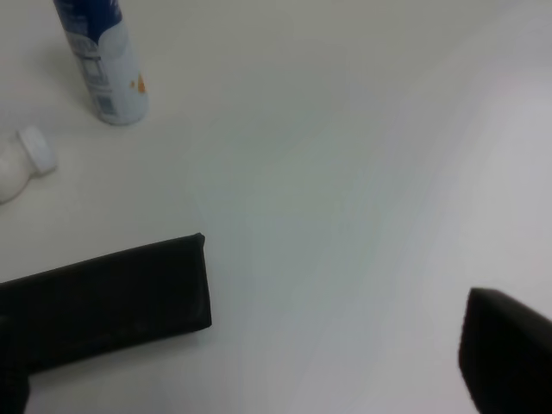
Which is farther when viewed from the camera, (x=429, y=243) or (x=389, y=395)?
(x=429, y=243)

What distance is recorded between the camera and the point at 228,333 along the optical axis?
39.8cm

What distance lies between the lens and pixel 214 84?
1.803 ft

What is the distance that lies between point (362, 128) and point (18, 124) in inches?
13.08

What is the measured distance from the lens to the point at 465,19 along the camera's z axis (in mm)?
614

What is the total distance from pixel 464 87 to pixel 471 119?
1.79 inches

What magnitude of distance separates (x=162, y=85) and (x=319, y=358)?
324 millimetres

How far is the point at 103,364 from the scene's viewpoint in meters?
0.384

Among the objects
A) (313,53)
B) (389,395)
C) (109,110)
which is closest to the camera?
(389,395)

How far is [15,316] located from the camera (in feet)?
1.229

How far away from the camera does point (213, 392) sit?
37.3 centimetres

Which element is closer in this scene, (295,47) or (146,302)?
(146,302)

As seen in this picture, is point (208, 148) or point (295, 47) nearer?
point (208, 148)

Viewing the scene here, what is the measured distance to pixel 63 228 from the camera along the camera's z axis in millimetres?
449

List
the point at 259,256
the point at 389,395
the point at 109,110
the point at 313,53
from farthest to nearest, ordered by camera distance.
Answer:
the point at 313,53 → the point at 109,110 → the point at 259,256 → the point at 389,395

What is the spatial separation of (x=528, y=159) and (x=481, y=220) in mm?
90

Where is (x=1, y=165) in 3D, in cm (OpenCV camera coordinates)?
(-23.1, -4.4, 44.1)

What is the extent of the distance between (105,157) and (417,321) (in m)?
0.312

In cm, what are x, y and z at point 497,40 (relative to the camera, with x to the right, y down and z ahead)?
(24.0, -19.8, 59.3)

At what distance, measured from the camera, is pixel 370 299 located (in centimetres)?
41.4

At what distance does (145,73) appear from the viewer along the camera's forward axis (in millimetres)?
557

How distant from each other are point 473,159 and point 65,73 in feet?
1.377

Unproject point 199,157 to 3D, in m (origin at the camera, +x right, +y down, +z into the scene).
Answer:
(-0.076, -0.057, 0.494)
